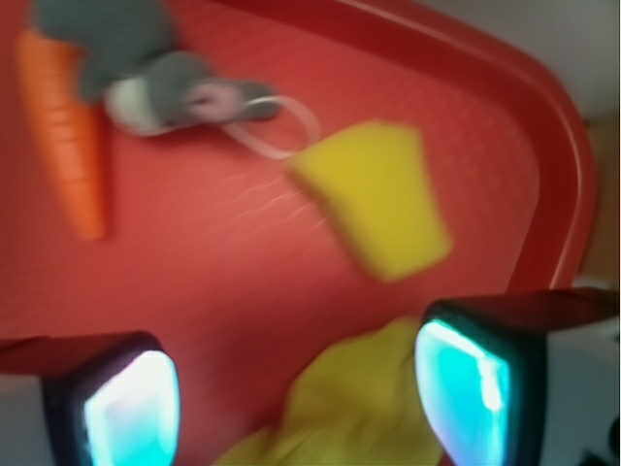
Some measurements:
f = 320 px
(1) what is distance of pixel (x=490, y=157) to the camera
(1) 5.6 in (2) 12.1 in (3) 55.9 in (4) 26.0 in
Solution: 1
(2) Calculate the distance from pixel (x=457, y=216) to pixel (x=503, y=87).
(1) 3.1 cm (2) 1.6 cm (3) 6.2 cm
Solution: 3
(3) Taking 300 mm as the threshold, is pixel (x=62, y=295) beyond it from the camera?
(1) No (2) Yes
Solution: 1
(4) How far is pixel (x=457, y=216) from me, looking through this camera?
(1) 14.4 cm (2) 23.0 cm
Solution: 1
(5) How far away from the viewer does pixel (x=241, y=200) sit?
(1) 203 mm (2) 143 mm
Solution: 2
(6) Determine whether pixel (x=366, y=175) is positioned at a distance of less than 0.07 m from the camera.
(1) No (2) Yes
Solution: 1
